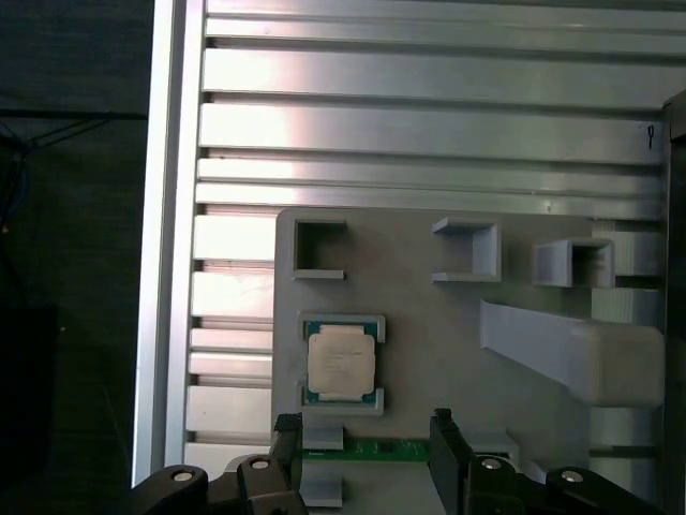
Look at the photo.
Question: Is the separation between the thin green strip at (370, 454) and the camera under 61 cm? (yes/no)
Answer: yes

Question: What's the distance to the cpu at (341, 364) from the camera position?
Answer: 27.4 cm

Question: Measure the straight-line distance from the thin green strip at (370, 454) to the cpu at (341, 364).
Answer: 5.9 cm

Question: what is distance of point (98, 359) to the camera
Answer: 113.9 cm

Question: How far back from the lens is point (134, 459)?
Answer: 29.5 cm

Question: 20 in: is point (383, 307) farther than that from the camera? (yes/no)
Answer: no

